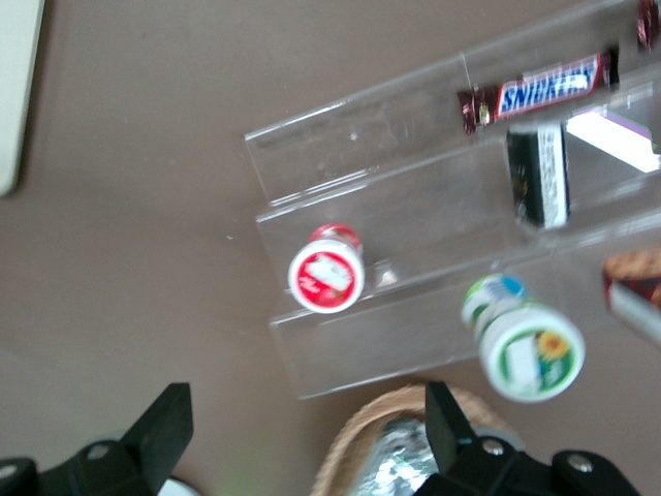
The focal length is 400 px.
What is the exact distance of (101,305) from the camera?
512 millimetres

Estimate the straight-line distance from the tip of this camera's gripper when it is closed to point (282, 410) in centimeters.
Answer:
41.7

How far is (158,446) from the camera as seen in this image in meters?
0.113

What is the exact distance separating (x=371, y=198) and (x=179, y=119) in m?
0.244

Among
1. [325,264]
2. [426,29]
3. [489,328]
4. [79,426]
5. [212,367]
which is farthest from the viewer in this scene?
[79,426]

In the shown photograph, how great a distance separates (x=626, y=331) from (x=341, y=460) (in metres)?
0.375

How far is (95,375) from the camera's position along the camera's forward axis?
0.540m

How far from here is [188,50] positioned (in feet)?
1.392

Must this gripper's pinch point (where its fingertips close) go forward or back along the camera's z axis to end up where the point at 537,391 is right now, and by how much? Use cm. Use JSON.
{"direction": "forward", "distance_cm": 8.2}

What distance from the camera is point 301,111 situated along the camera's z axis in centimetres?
43.2

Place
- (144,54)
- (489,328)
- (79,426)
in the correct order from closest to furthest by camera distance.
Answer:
(489,328), (144,54), (79,426)

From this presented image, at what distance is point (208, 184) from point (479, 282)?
1.041 ft

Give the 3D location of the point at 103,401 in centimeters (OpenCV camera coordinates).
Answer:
(-32.3, 21.3, 55.0)

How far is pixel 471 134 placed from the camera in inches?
16.04

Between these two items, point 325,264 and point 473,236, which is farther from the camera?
point 473,236

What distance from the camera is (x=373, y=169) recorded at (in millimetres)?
441

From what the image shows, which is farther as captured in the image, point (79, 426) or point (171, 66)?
point (79, 426)

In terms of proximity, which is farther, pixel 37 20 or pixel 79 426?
pixel 79 426

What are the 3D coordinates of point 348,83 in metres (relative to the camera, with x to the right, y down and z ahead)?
(0.014, -0.176, 0.421)

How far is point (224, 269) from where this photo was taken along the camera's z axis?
48.7 centimetres

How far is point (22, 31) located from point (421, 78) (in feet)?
1.426

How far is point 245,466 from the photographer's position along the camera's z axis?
562mm

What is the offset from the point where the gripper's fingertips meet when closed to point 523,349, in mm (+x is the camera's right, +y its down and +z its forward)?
(120, 6, 77)

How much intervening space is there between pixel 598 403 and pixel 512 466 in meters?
0.521

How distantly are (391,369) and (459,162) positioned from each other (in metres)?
0.191

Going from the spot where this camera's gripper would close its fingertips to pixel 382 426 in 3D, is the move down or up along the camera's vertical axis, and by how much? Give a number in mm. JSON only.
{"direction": "down", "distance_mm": 152}

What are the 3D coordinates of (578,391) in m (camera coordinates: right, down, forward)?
(0.305, 0.179, 0.494)
